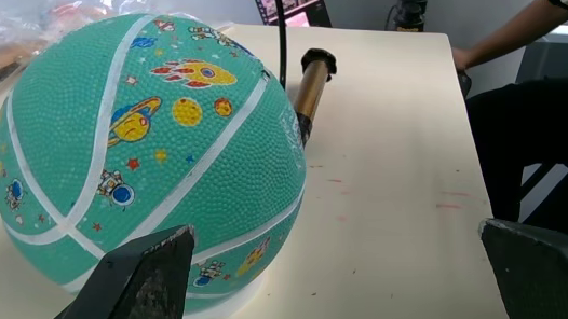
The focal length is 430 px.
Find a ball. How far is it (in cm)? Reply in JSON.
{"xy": [147, 142], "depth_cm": 17.1}
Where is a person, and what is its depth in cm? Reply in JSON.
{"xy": [536, 108], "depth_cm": 85.2}
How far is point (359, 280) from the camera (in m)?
0.29
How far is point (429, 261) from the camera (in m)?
0.30
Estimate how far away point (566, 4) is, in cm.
36.3
